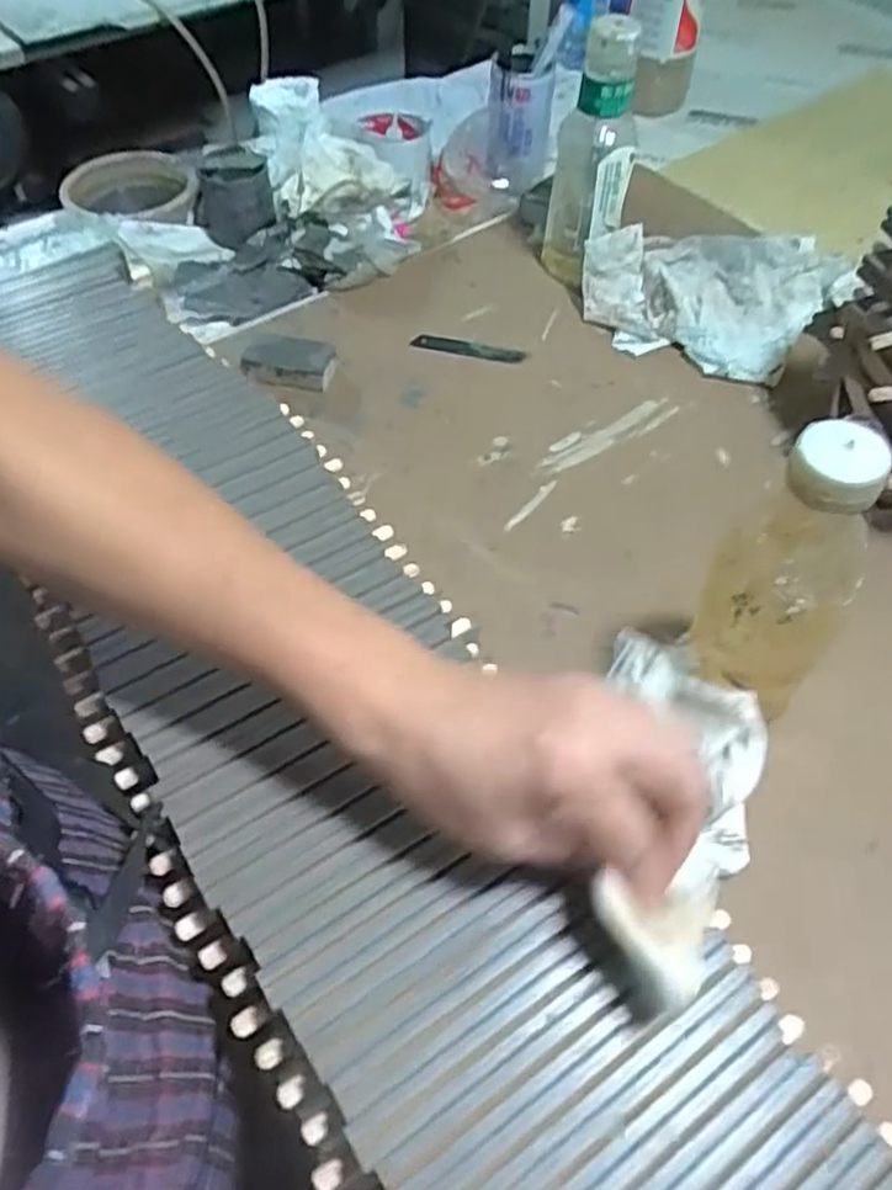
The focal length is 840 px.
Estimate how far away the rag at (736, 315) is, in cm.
73.2
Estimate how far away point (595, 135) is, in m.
0.66
